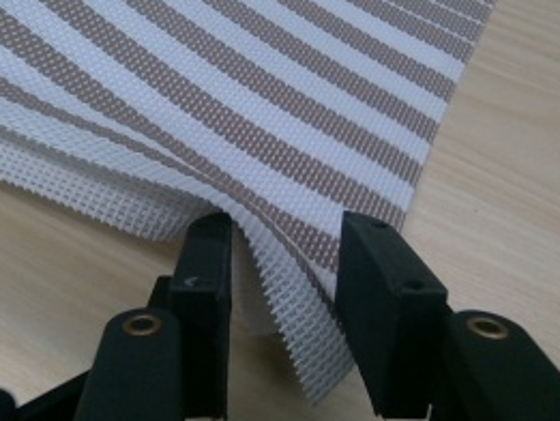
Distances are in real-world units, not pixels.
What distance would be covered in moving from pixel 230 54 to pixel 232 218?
86 mm

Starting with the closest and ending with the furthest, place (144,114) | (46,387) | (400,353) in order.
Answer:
(400,353)
(46,387)
(144,114)

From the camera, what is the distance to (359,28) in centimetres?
18.6

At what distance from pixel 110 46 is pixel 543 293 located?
0.535ft

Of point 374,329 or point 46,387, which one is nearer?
point 374,329

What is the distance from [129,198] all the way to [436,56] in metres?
0.13

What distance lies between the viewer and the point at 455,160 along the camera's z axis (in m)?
0.17

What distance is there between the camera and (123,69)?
0.16 m

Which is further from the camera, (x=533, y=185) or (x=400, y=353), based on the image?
(x=533, y=185)

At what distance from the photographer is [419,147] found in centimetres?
16.6

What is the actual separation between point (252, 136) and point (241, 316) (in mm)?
66

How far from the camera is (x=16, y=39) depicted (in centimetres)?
15.4

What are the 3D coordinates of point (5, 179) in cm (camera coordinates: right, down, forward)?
(-7.5, -0.9, 12.1)

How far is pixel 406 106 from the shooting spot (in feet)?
0.57

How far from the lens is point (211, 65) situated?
0.16m

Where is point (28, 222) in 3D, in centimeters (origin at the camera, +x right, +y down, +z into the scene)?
(-7.3, 0.3, 12.9)

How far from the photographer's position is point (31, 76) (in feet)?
0.48

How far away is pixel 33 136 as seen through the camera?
0.391 ft

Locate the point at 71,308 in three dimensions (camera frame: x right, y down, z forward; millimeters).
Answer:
(-56, 26, 121)

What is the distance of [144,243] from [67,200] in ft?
0.08

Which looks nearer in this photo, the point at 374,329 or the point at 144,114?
the point at 374,329

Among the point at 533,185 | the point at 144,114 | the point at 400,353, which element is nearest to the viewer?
the point at 400,353

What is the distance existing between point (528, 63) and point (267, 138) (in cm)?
11.6
